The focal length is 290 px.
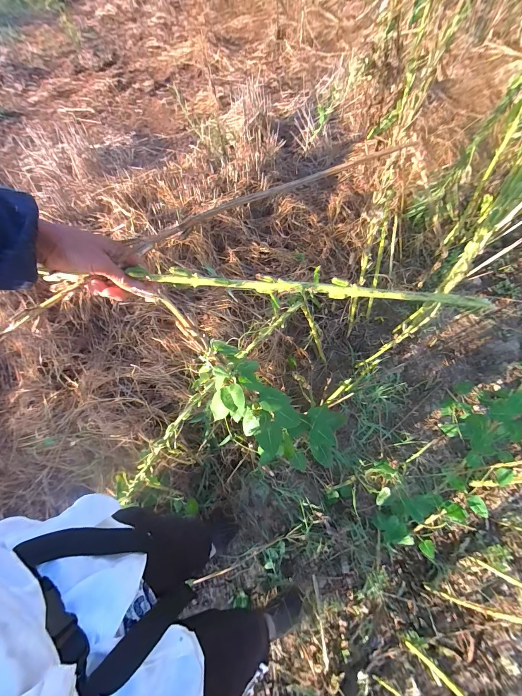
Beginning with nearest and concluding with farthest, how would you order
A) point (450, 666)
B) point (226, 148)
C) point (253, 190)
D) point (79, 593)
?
point (79, 593)
point (450, 666)
point (253, 190)
point (226, 148)

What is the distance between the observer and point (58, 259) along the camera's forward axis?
0.34m

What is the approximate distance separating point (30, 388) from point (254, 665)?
1030mm

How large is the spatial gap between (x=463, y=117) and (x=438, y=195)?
86.3cm

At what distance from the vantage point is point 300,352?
1.08 metres

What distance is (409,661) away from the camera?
83.8cm

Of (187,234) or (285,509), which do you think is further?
(187,234)

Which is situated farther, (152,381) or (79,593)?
(152,381)

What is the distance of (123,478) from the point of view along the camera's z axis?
859 mm

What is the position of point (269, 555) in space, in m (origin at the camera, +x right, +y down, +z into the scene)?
(0.028, 0.687, 0.948)

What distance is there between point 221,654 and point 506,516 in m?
0.99

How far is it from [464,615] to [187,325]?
3.954 ft

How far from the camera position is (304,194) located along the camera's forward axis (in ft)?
4.67

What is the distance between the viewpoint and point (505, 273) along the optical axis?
54.16 inches

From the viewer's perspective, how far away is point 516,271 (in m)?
1.38

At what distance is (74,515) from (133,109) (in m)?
2.79

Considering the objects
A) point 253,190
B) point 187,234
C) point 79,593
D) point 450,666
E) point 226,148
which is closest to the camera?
point 79,593

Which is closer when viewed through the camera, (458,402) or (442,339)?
(458,402)

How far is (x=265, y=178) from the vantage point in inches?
53.47

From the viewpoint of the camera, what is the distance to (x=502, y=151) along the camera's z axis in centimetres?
104.0

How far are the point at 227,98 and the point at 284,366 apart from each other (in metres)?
1.89

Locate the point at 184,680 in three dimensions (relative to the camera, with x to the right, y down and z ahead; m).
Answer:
(-0.090, 0.393, 0.338)

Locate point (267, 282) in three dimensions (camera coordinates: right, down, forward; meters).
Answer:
(0.009, -0.094, 0.407)
